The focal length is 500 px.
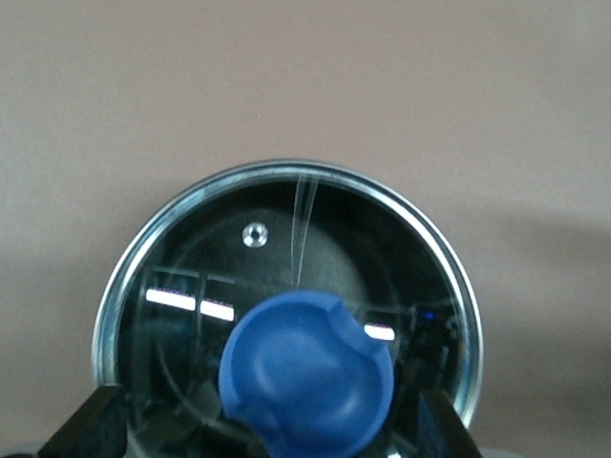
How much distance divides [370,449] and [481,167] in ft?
0.649

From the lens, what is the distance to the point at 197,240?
0.714ft

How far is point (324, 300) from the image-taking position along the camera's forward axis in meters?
0.174

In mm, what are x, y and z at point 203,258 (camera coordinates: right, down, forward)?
(-45, 13, 217)

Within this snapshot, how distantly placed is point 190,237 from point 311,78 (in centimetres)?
15.2

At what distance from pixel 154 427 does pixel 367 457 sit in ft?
0.305

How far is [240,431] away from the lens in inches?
8.44

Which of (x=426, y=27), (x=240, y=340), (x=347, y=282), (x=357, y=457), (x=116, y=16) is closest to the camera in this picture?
(x=240, y=340)

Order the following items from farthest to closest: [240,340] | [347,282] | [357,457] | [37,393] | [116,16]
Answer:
1. [116,16]
2. [37,393]
3. [347,282]
4. [357,457]
5. [240,340]

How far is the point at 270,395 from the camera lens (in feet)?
0.567

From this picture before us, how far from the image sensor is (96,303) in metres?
0.294

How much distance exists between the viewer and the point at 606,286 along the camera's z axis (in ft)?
1.086

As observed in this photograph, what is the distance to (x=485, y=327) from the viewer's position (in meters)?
0.320

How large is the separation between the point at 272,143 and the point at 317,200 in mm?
91

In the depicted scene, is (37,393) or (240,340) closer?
(240,340)

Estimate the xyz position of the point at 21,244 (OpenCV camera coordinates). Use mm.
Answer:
(-168, 9, 292)

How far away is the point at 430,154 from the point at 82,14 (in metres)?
0.236

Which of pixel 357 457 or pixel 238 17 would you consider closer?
pixel 357 457

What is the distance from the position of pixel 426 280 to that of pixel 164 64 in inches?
8.10

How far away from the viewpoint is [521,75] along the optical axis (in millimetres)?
335

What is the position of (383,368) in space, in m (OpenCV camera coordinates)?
(0.027, 0.049, 0.174)

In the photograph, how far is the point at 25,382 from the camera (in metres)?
0.286

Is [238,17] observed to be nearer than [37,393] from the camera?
No
